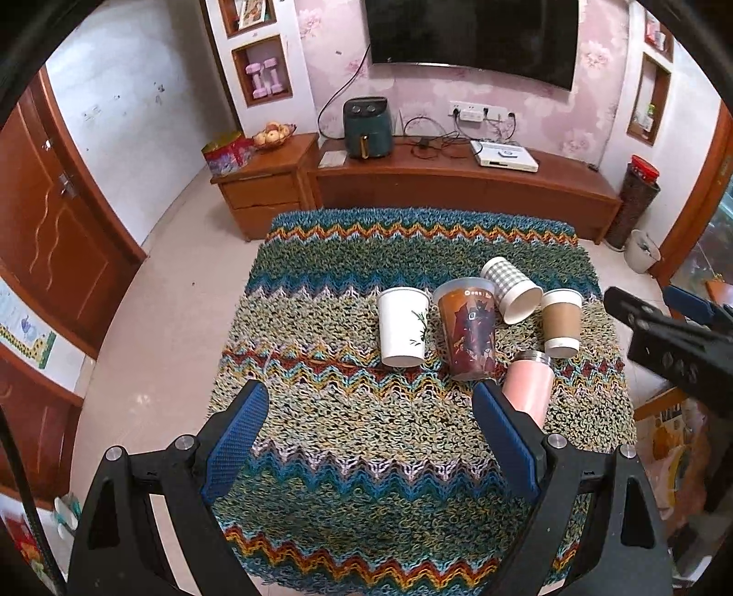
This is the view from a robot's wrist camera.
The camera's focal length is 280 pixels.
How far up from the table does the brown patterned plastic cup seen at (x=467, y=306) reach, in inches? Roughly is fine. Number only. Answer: 3
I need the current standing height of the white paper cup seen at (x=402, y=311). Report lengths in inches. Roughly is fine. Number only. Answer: 3
